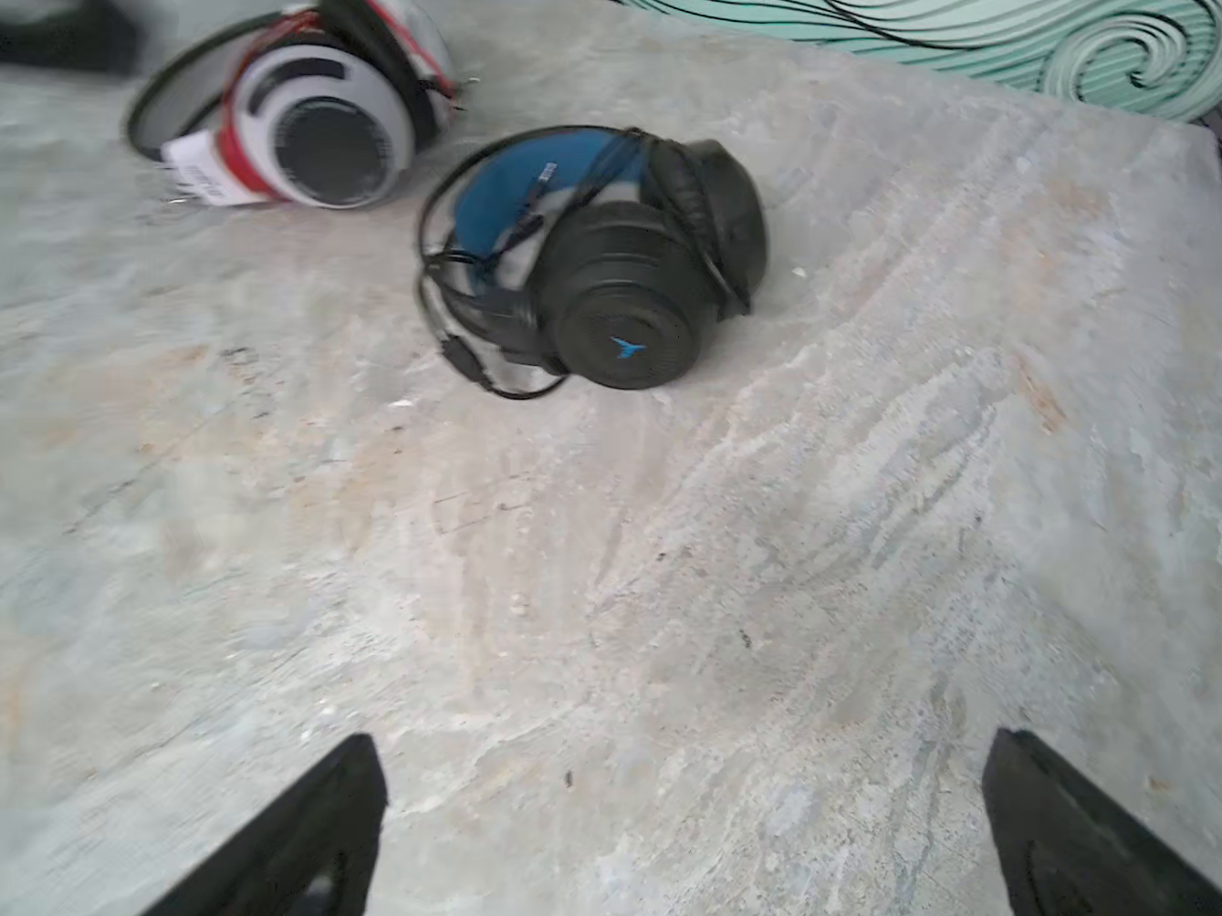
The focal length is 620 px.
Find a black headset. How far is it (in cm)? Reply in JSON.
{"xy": [652, 265], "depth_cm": 31.2}
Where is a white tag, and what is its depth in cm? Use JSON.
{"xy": [189, 155], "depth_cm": 38.6}
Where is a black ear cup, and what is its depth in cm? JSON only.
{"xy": [353, 22], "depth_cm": 39.1}
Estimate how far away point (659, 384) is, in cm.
36.7
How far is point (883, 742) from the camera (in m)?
0.300
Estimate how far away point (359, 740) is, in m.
0.087
